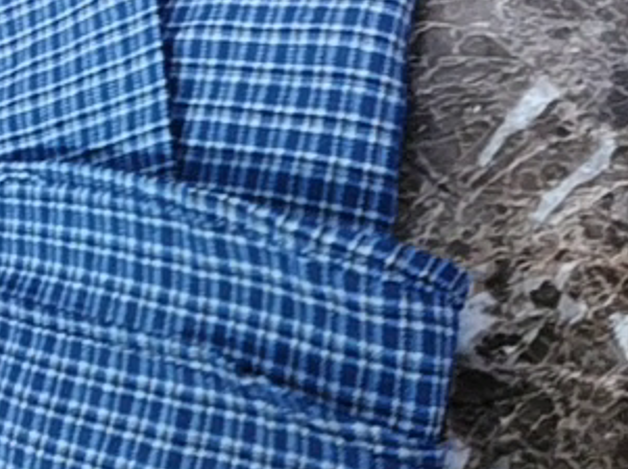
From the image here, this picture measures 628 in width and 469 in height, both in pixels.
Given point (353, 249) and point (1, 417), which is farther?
point (1, 417)

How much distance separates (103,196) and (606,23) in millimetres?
114

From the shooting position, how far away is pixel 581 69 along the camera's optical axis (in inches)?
5.48

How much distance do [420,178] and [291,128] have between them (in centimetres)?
2.8

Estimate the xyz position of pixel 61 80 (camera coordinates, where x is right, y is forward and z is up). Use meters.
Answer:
(-0.062, 0.166, 0.039)

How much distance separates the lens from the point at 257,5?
0.497 ft

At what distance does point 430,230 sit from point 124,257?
6.5 centimetres

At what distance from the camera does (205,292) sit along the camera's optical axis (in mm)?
140

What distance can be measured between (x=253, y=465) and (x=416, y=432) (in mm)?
31

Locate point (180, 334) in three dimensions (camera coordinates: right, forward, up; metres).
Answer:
(-0.027, 0.141, -0.020)

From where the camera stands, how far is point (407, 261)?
12.3 cm

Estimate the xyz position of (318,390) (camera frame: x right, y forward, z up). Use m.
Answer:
(0.001, 0.128, -0.028)

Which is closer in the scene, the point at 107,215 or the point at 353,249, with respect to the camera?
the point at 353,249

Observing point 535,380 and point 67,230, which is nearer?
point 535,380

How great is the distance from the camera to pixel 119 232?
0.149 m

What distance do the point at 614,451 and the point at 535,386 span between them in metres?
0.020

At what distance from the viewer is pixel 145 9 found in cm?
15.7

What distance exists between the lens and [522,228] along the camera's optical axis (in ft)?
0.453

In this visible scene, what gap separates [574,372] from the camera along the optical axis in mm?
130

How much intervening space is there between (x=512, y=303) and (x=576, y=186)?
0.087 ft

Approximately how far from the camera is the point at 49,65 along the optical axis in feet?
0.553
